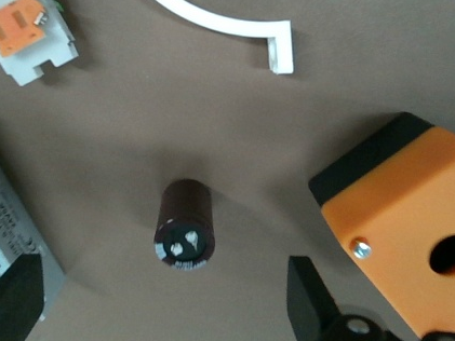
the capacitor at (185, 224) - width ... 27 millimetres
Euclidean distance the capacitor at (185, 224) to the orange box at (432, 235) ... 110 millimetres
